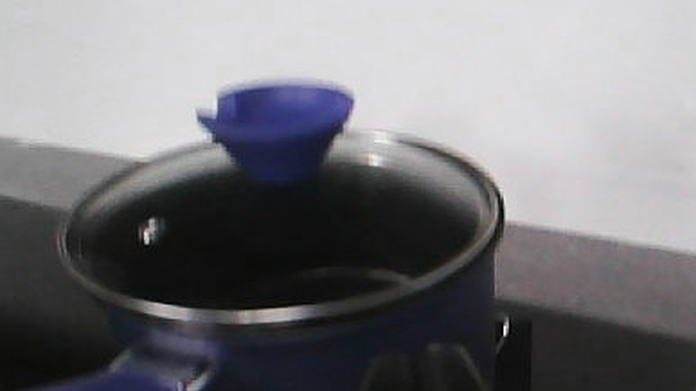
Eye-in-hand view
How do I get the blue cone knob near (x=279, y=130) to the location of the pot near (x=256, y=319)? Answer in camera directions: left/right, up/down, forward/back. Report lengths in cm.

left by 0.2; down by 6.2; back by 3.3

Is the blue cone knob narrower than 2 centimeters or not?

no

